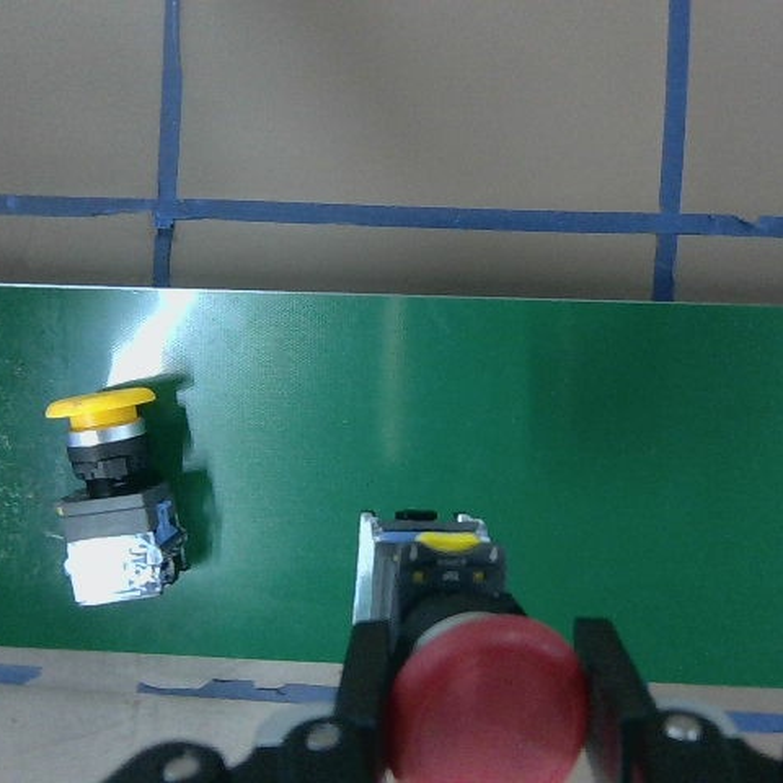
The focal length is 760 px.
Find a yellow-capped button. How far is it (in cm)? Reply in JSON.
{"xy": [101, 488], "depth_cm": 29.5}
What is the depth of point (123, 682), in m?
0.386
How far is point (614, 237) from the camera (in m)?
0.362
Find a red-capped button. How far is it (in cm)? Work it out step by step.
Pixel: (486, 703)
Endpoints: (390, 698), (588, 698)
Span in pixels = 588 - 390 = 198 px
Actual span ≈ 3.7 cm
Depth = focal length * actual span / span in pixels = 760 * 3.7 / 198 = 14.2 cm
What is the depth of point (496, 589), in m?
0.174
